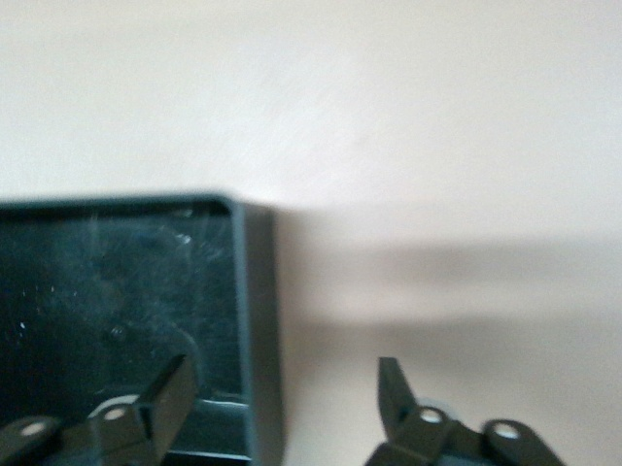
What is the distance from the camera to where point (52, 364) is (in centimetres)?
32.9

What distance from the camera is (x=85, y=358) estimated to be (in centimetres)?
32.4

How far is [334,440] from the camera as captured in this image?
313 millimetres

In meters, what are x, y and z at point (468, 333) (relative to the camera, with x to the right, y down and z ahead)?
(0.119, 0.076, 0.287)

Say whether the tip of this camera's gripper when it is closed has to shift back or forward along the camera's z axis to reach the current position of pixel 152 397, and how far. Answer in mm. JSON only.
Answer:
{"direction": "back", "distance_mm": 44}

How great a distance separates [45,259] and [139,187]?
0.10 metres

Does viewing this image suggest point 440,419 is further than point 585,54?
No

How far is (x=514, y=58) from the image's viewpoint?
0.863ft

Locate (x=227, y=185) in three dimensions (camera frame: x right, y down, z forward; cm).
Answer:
(-7.0, -4.0, 30.6)

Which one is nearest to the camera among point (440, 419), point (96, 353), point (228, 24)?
point (440, 419)

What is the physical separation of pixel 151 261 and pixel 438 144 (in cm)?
24.4

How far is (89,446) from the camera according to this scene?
0.10 meters

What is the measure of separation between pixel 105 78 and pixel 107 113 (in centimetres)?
2.9

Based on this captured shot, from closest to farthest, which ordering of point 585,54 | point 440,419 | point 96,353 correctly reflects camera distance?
1. point 440,419
2. point 585,54
3. point 96,353

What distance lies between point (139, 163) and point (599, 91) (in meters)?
0.35

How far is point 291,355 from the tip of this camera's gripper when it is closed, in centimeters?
15.4

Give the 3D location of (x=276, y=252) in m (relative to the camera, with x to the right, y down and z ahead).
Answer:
(-0.030, 0.015, 0.305)

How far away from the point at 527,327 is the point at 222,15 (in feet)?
1.10

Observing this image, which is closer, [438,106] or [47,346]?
[438,106]

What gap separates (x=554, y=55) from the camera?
25.9 centimetres

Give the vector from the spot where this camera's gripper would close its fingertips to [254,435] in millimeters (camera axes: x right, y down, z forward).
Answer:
(-25, 61, 61)

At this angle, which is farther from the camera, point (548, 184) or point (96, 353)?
point (96, 353)

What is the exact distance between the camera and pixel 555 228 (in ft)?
0.88

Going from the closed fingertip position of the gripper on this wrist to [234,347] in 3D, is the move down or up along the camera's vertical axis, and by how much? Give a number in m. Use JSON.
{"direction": "down", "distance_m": 0.031}

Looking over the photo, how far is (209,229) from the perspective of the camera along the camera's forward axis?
295 mm

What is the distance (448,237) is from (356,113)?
117 millimetres

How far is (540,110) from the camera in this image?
26.3 cm
